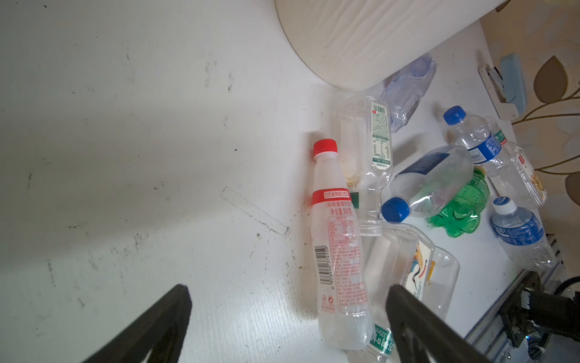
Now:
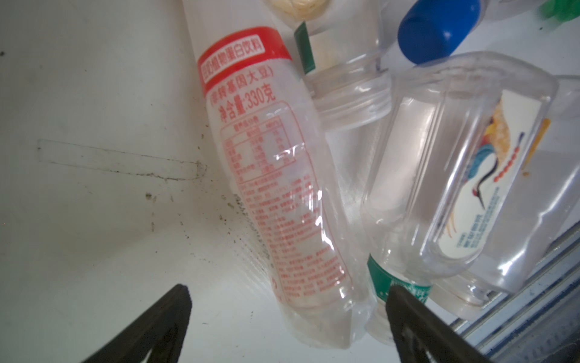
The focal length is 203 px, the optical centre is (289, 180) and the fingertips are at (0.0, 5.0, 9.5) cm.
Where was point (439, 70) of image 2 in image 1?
[397, 226]
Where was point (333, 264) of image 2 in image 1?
[363, 292]
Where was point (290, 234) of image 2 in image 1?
[348, 270]
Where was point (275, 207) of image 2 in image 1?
[345, 255]
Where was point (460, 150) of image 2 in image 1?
[407, 258]
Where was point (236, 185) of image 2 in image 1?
[328, 241]
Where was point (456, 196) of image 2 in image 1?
[407, 277]
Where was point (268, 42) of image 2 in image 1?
[348, 194]
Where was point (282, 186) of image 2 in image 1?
[350, 247]
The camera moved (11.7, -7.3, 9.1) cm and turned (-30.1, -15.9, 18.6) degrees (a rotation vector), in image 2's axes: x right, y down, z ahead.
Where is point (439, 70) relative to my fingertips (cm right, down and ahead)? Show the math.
In image 1: (397, 226)
Lens distortion: small
Without the rotation = (397, 226) rotated by (30.1, 15.9, -18.6) degrees = (490, 54)
Shift in x = 490 - 439 = 51 px
Pixels from centre = 490 - 289 = 201 px
Depth = (focal length × move right - pixels from centre × move ahead) / shift = (203 × 11.7 - 201 × 9.1) / 51 = (2375.1 - 1829.1) / 51 = 546 / 51 = 10.7 cm
Right of the camera ≈ 7.9 cm
Down from the camera ≈ -5.4 cm
Offset = (right, down, depth) - fingertips = (7.9, -5.4, 10.7) - (0.0, 5.0, 9.5) = (7.9, -10.4, 1.2) cm
Between the fingers? no
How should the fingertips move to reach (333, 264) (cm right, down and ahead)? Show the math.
In image 1: (363, 292)
Lens distortion: small
Without the rotation = (363, 292) rotated by (30.1, 15.9, -18.6) degrees = (441, 145)
Shift in y = 145 - 264 = -119 px
Pixels from centre = 145 - 180 = -35 px
Depth = (focal length × move down - pixels from centre × move ahead) / shift = (203 × (-7.3) - (-35) × 9.1) / (-119) = (-1481.9 - (-318.5)) / (-119) = -1163.4 / (-119) = 9.8 cm
Right of the camera ≈ 2.1 cm
Down from the camera ≈ 3.8 cm
Offset = (right, down, depth) - fingertips = (2.1, 3.8, 9.8) - (0.0, 5.0, 9.5) = (2.1, -1.2, 0.3) cm
Between the fingers? maybe
